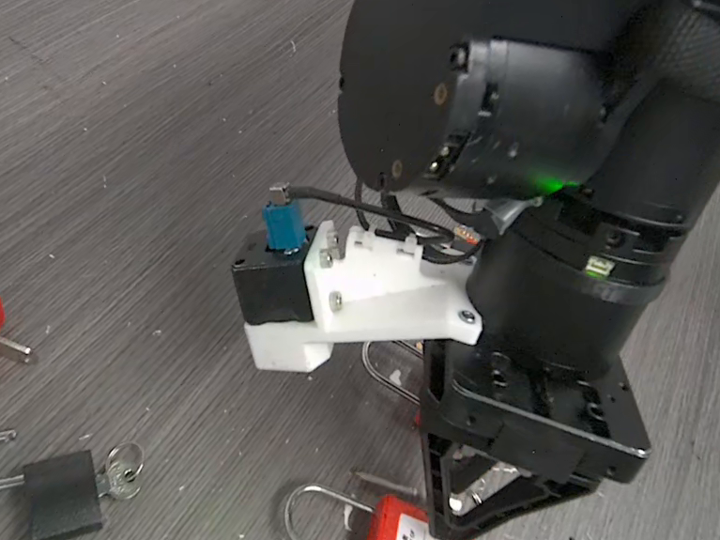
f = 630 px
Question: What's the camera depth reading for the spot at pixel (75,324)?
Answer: 0.308 meters

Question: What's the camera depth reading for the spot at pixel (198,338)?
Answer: 0.327 meters

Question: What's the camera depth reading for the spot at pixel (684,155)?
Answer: 0.185 meters

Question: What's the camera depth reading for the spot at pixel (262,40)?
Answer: 0.492 meters

